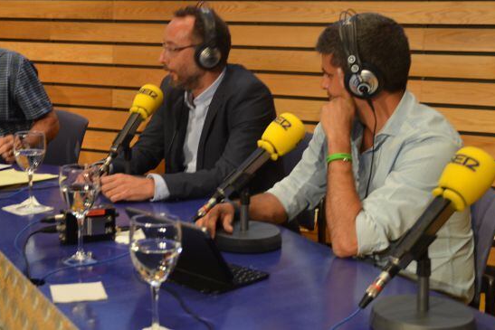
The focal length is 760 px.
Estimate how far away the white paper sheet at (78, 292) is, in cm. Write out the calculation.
Edges: (50, 294), (105, 290)
Physical size across the line of sight ≈ 12.1 cm
Apparent size = √((105 − 50)² + (294 − 290)²) = 55 px
Depth = focal length × physical size ÷ apparent size = 760 × 12.1 ÷ 55 = 167.2 cm
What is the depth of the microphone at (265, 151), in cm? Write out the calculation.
Edges: (195, 219), (297, 117)
Physical size across the line of sight ≈ 36.6 cm
Apparent size = √((297 − 195)² + (219 − 117)²) = 144 px
Depth = focal length × physical size ÷ apparent size = 760 × 36.6 ÷ 144 = 193.2 cm
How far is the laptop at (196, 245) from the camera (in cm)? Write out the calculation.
Edges: (125, 209), (245, 286)
Physical size across the line of sight ≈ 31.8 cm
Apparent size = √((245 − 125)² + (286 − 209)²) = 143 px
Depth = focal length × physical size ÷ apparent size = 760 × 31.8 ÷ 143 = 169.0 cm
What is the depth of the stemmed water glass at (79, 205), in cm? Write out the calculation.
Edges: (79, 165), (79, 266)
Physical size across the line of sight ≈ 25.2 cm
Apparent size = 266 − 165 = 101 px
Depth = focal length × physical size ÷ apparent size = 760 × 25.2 ÷ 101 = 189.6 cm
